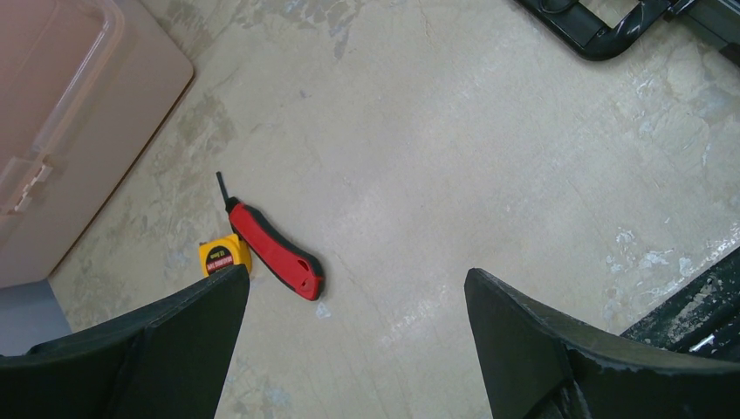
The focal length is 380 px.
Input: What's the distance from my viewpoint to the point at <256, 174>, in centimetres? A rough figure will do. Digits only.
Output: 43
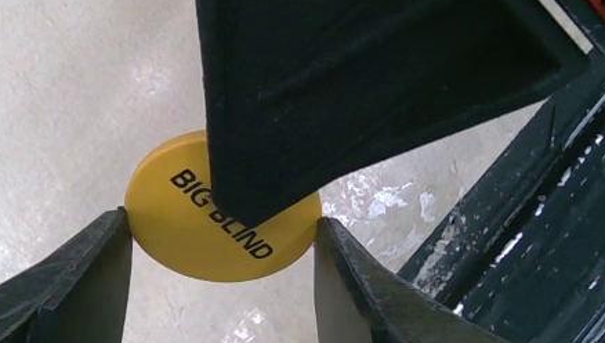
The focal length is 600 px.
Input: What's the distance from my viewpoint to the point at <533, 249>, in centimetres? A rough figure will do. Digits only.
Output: 31
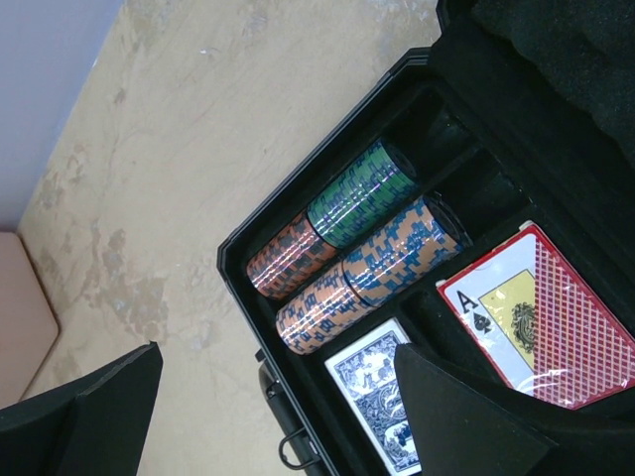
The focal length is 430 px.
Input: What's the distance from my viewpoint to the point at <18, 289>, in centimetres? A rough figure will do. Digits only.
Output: 55
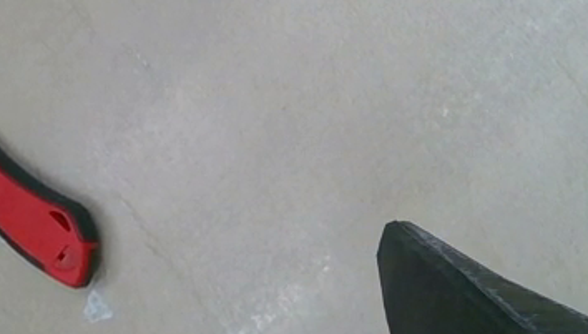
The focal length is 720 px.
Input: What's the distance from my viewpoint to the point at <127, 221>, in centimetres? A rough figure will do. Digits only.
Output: 38
